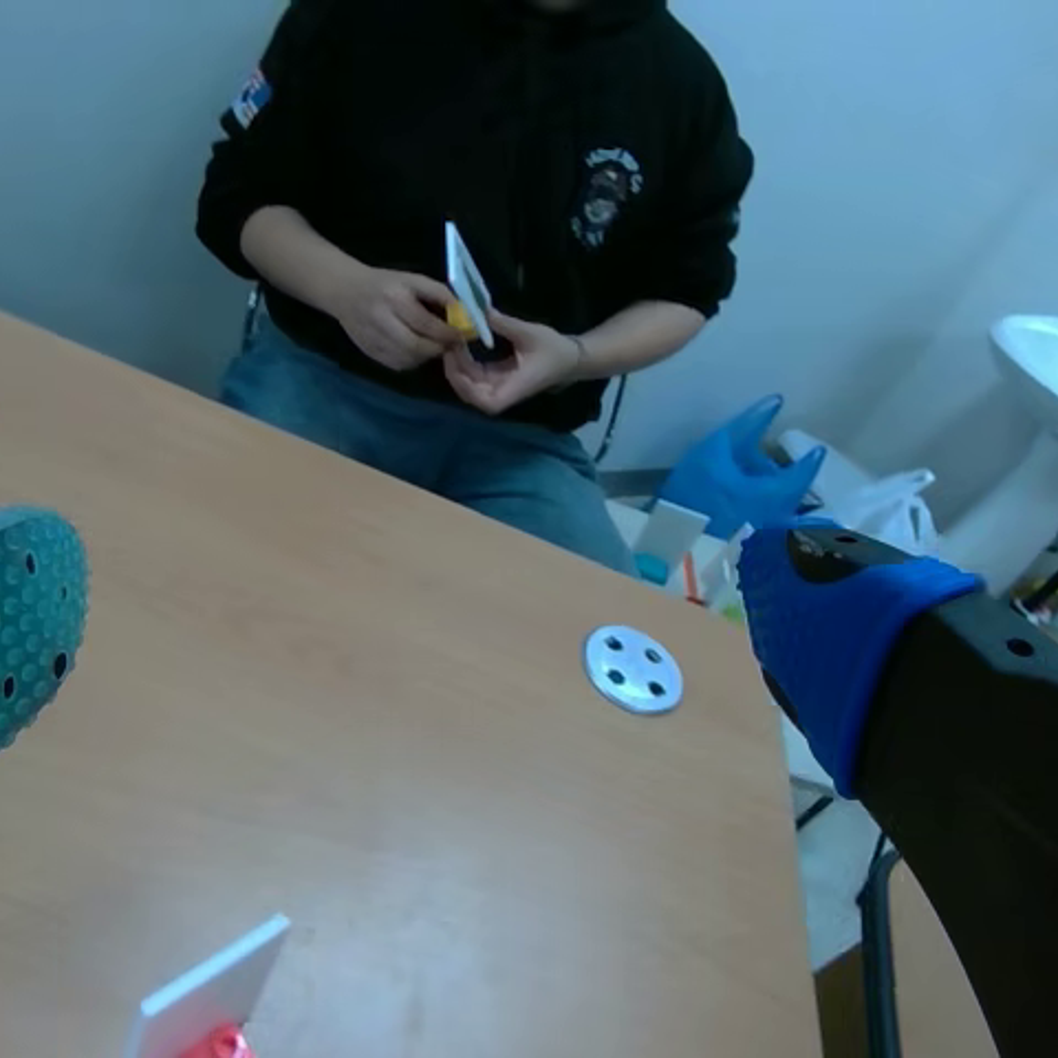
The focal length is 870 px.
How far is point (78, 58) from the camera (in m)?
0.902
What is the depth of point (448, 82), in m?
0.798
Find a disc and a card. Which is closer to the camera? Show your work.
Disc: pixel (633, 668), depth ≈ 59.6 cm
Card: pixel (210, 999), depth ≈ 29.7 cm
Depths: 29.7 < 59.6
Answer: card
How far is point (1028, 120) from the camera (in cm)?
173.2
